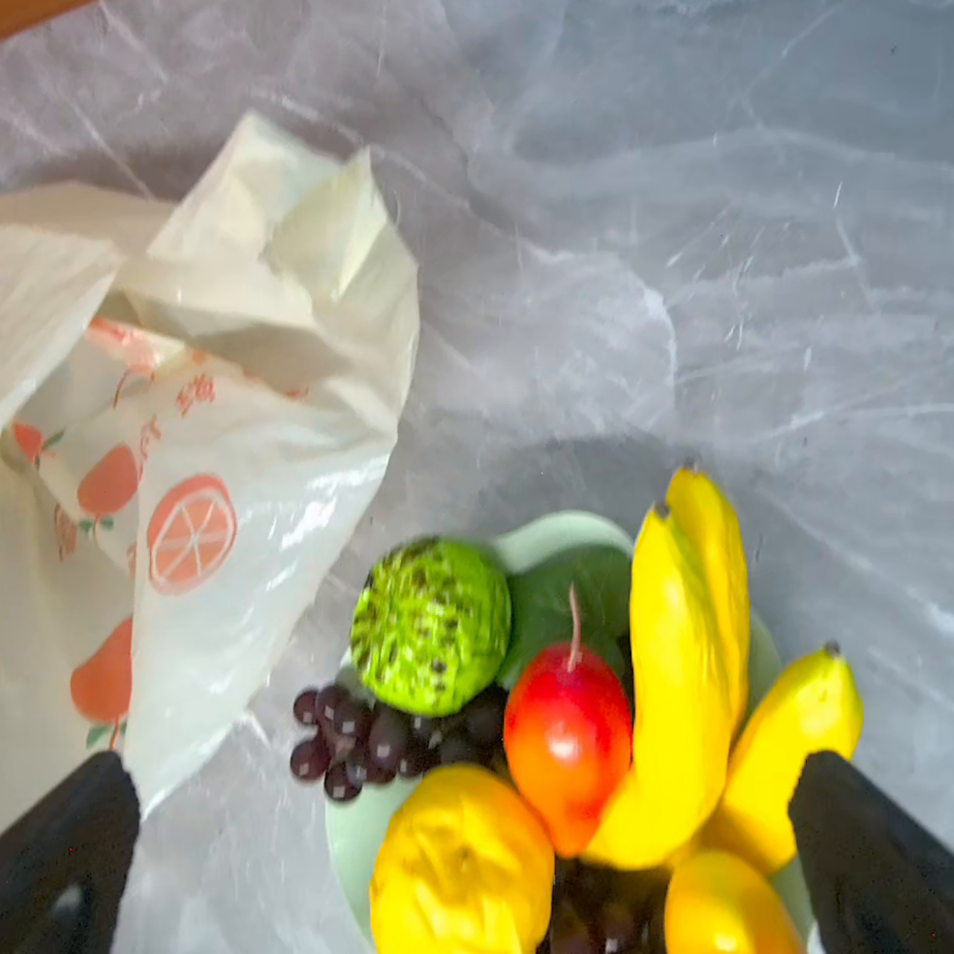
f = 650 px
Prompt: So in this frame, is the bumpy green fruit seen at (432, 618) off to the left or the right of the gripper?
(1) left
(2) right
Response: (1) left

Prompt: Tell me: left or right, which way does the pale green dish seen at (568, 530) have to move in this photo to be in line with the gripper?
(1) left
(2) right
Response: (1) left

